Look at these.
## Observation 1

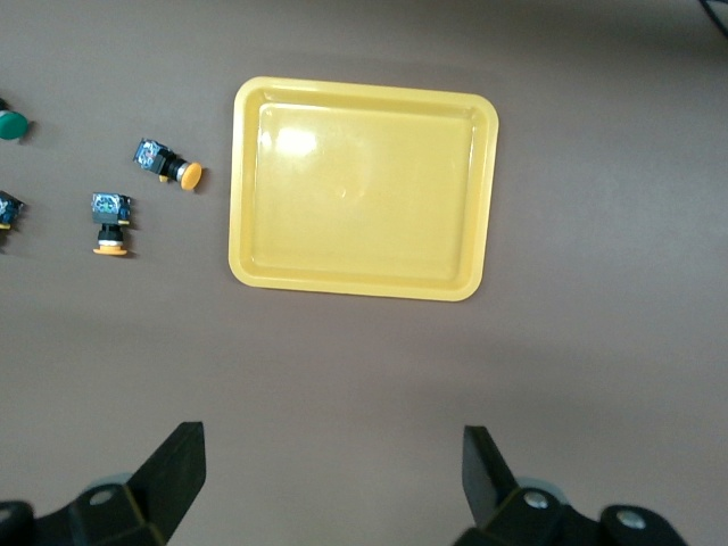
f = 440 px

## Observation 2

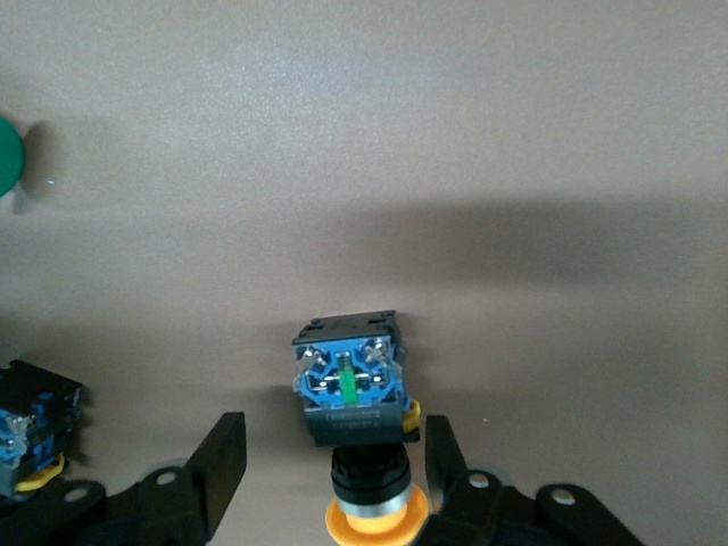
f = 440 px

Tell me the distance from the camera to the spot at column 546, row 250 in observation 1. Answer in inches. Depth: 23.8 inches.
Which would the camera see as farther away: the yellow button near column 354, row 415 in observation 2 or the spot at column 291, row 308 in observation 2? My answer is the spot at column 291, row 308 in observation 2.
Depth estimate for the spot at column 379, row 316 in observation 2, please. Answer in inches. 6.1 inches.
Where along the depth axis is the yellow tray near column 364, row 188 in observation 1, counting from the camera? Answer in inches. Around 23.2 inches.
